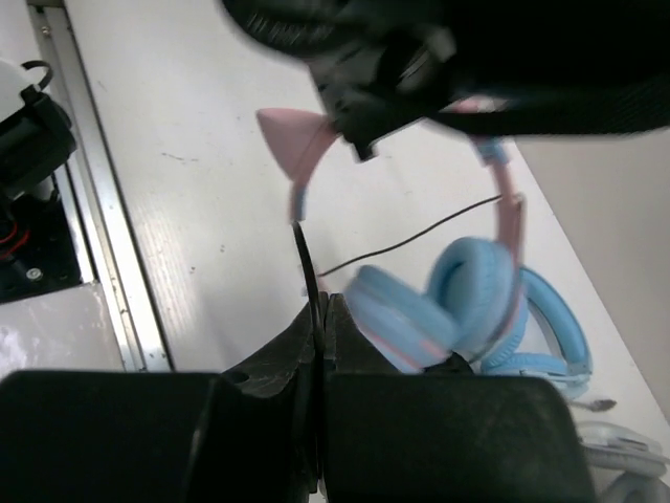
1. checking depth order, the surface at 396,74 or the surface at 263,60 nearer the camera?
Options: the surface at 263,60 | the surface at 396,74
the surface at 396,74
2. How far is the surface at 544,271 from me, looking through this camera?
Options: 1.19 meters | 2.03 meters | 0.40 meters | 0.69 meters
0.69 meters
3. Is the surface at 116,169 more than 1 meter from where the picture was taken?
Options: Yes | No
No
4. Say how far the surface at 424,141 is from the surface at 451,68.
Options: 0.61 meters | 1.22 meters
0.61 meters
5. From the camera's point of view, how much farther is the surface at 424,141 than the surface at 419,358?
Options: 1.03 meters | 0.40 meters | 0.64 meters | 0.25 meters
0.40 meters
6. Judging from the image, how far is the surface at 419,358 from the surface at 263,60?
Options: 0.50 meters | 0.30 meters
0.50 meters
7. How far from the camera would you say the surface at 451,68 is?
Options: 0.05 meters | 0.10 meters
0.10 meters
8. Work out how far the surface at 544,271 is from the surface at 396,74.
Options: 0.40 meters | 0.66 meters
0.66 meters
